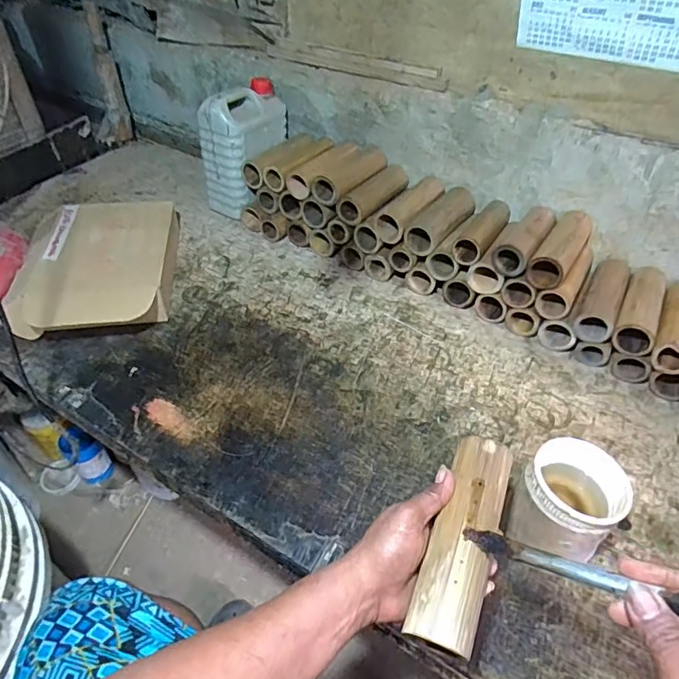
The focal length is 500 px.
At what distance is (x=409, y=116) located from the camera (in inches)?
36.49

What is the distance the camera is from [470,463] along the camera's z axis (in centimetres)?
46.0

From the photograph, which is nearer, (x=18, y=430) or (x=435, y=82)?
(x=435, y=82)

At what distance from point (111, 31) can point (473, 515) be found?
138.5 centimetres

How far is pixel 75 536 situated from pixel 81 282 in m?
0.62

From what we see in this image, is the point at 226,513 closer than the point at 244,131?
Yes

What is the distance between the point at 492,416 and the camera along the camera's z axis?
71.6 centimetres

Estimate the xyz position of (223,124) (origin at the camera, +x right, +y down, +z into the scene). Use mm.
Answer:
(-216, -401, 935)

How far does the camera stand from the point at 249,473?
25.26 inches

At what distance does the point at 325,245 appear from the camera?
0.97m

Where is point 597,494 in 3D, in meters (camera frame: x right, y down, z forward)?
(0.280, 0.168, 0.542)

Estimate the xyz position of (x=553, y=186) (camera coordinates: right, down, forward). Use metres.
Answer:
(0.365, -0.261, 0.854)

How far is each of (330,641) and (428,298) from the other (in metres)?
0.63

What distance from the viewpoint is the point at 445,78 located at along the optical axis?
0.91 meters

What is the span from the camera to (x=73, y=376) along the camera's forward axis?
0.76m

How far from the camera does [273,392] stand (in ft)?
2.42

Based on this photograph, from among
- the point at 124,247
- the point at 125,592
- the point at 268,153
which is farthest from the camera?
the point at 268,153

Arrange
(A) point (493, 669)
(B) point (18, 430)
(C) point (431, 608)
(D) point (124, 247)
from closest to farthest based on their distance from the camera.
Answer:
1. (C) point (431, 608)
2. (A) point (493, 669)
3. (D) point (124, 247)
4. (B) point (18, 430)

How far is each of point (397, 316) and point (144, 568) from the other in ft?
2.51

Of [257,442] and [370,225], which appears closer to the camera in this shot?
[257,442]

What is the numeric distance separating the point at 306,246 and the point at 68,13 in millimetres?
1063

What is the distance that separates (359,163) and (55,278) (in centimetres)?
57.0

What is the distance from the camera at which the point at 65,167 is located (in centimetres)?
117.3
